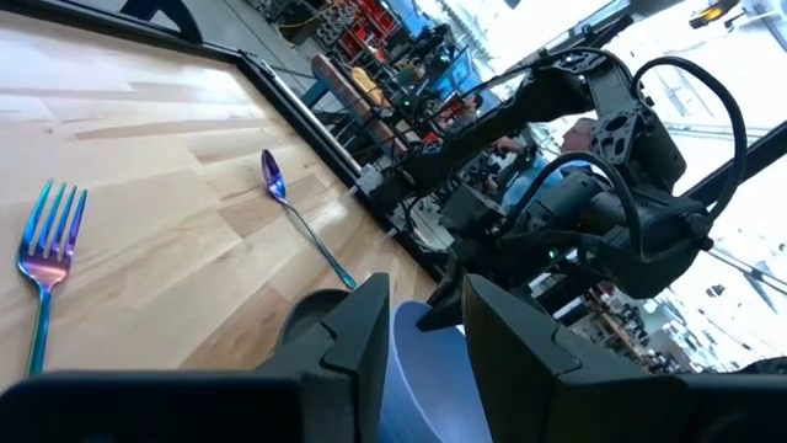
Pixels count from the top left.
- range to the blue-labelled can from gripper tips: not in the image
- fork (x, y): (48, 263)
